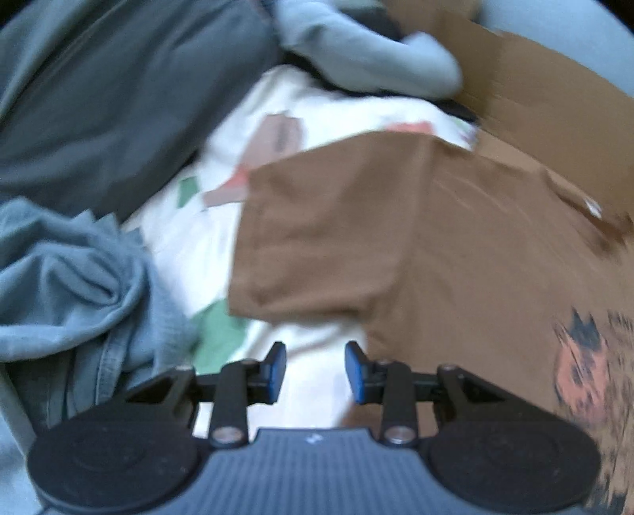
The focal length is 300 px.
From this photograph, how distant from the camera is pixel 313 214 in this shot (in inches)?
9.49

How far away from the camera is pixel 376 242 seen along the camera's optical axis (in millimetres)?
222

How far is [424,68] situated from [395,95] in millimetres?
58

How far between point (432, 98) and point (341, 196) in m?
0.24

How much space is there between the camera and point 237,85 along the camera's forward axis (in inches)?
11.94

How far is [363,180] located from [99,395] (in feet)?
0.90

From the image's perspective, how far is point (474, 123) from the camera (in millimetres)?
374

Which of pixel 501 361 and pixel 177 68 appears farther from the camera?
pixel 177 68

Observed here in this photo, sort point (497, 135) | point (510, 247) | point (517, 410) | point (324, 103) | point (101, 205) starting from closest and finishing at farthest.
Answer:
point (517, 410) → point (510, 247) → point (101, 205) → point (324, 103) → point (497, 135)

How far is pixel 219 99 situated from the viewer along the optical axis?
29.8 centimetres

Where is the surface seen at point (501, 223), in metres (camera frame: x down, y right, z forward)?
(-0.052, 0.183, 0.238)

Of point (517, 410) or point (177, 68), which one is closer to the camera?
point (517, 410)

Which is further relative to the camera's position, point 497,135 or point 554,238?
point 497,135

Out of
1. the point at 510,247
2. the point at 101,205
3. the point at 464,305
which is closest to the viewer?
the point at 464,305

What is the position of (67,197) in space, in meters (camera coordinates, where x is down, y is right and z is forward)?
(-0.085, -0.262, 0.222)

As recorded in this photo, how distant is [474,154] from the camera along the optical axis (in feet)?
0.93

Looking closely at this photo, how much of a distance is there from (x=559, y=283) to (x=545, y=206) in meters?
0.11

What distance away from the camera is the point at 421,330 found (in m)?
0.18

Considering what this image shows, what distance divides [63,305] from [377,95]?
1.332ft

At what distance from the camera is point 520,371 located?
0.520 ft

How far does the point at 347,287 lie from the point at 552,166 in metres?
0.49

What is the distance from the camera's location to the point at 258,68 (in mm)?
310

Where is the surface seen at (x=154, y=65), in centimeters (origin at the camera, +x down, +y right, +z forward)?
(-23.8, -17.9, 22.9)
